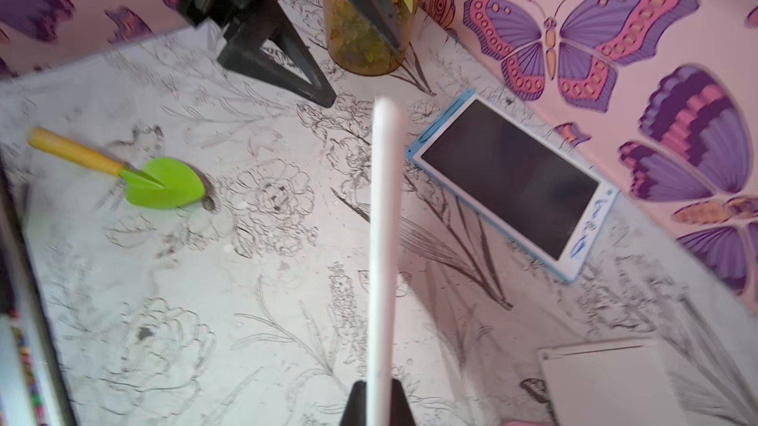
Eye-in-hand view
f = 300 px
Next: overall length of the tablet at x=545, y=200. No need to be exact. 11 inches, roughly.
